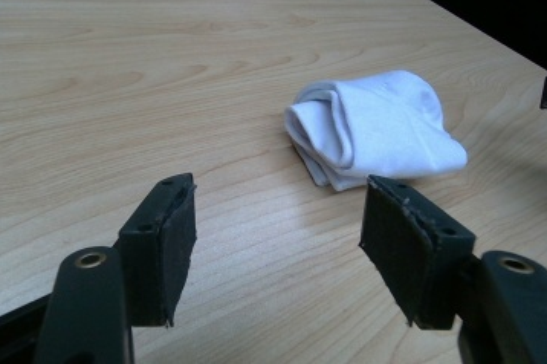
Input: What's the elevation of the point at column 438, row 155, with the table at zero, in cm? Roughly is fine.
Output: 3
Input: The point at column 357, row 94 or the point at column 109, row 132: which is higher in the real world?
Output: point at column 357, row 94
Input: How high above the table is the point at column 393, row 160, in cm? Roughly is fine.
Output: 3
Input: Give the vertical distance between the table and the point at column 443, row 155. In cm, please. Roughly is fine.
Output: 3
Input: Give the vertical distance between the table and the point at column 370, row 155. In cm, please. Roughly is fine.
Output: 3
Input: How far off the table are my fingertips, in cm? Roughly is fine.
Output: 5
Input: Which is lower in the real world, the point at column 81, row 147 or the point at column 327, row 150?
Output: point at column 81, row 147
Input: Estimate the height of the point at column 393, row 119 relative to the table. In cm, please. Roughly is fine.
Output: 4
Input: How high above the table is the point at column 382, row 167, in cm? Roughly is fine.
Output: 3
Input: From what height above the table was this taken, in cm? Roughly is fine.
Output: 14
